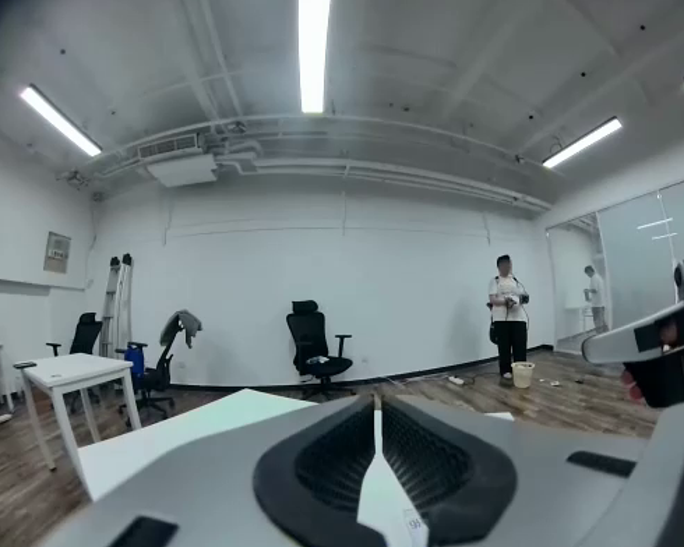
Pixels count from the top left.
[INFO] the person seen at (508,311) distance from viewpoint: 207 cm
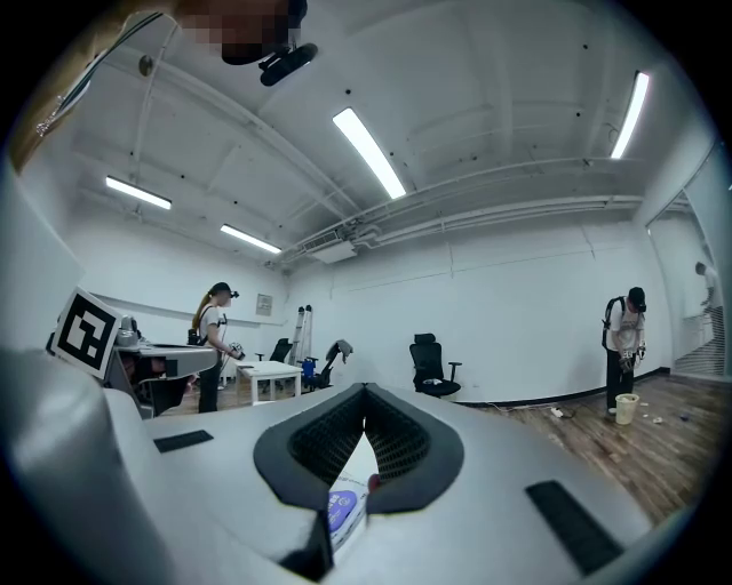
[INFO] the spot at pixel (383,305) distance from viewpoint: 316 cm
